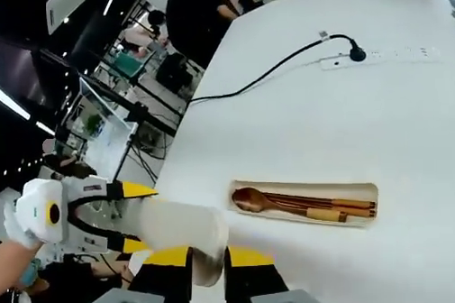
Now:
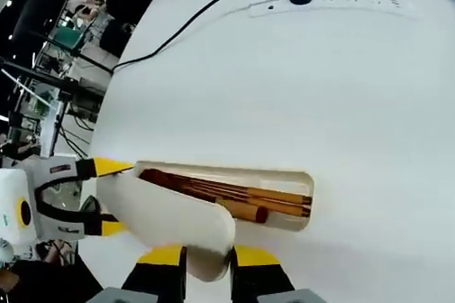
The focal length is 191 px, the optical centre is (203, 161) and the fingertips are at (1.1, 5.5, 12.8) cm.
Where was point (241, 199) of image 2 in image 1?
[326, 208]
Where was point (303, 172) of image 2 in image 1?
[369, 183]
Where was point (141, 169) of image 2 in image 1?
[233, 188]
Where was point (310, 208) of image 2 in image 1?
[375, 210]
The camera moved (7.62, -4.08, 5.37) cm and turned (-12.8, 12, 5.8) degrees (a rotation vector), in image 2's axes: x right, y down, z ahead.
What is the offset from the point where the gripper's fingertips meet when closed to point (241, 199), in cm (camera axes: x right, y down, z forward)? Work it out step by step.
Match in image 1: (326, 208)
Lens distortion: too large to triangulate
Depth ≈ 18.2 cm
Right of the camera = (x − centre x) × depth / focal length = (241 − 203) × 18.2 / 191 = 3.6 cm
Down from the camera = (y − centre y) × depth / focal length = (199 − 161) × 18.2 / 191 = 3.6 cm
From the fingertips = (right, down, depth) − fingertips = (3.6, 3.6, 18.2) − (1.1, 5.5, 12.8) = (2.5, -1.9, 5.4) cm
Between the fingers? no
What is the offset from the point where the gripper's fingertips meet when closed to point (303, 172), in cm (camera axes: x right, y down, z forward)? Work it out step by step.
Match in image 1: (369, 183)
Lens distortion: noticeable, but triangulation still works here
Without the rotation = (369, 183) rotated by (12.8, -12, -5.8) degrees = (309, 127)
Shift in y = 127 − 172 = -45 px
Pixels from centre = 127 − 161 = -34 px
Depth = (focal length × move down − pixels from centre × move ahead) / shift = (191 × (-4.08) − (-34) × 5.37) / (-45) = (-779.28 − (-182.58)) / (-45) = -596.7 / (-45) = 13.3 cm
Right of the camera ≈ 7.8 cm
Down from the camera ≈ 0.8 cm
From the fingertips = (right, down, depth) − fingertips = (7.8, 0.8, 13.3) − (1.1, 5.5, 12.8) = (6.7, -4.7, 0.5) cm
Between the fingers? no
